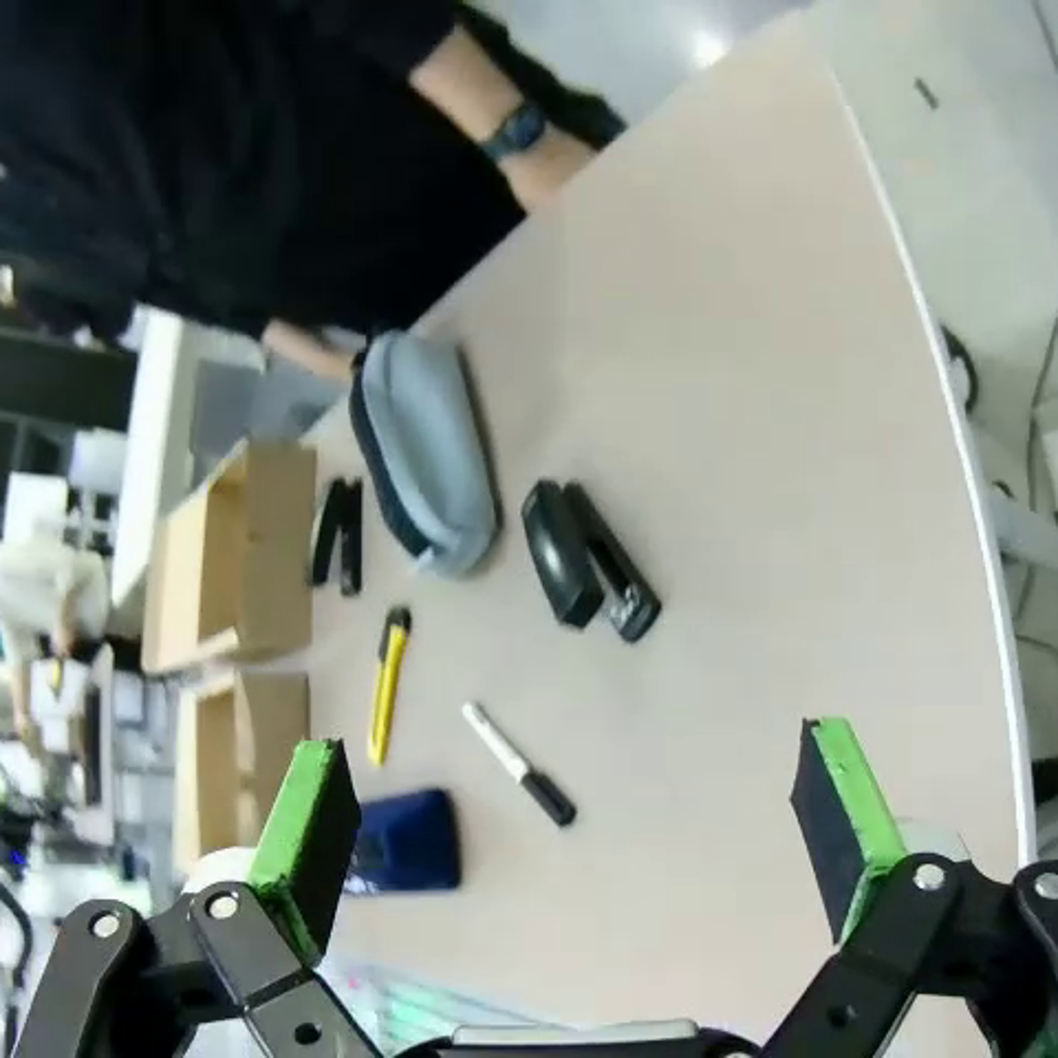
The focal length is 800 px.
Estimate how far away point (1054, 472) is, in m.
0.909
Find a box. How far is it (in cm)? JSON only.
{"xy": [243, 721], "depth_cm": 81.6}
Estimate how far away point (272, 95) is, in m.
0.583
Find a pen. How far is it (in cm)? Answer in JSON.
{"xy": [536, 783], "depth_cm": 51.6}
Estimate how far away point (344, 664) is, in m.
0.801
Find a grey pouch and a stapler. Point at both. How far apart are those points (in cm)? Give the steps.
Grey pouch: at (408, 397), depth ≈ 61.9 cm
Stapler: at (571, 538), depth ≈ 45.9 cm
Offset across the image ≈ 16.3 cm
Depth offset = 61.9 - 45.9 = 16.0 cm
Distance = √(offset across the image² + depth offset²) = √(16.3² + 16.0²) = 22.8 cm
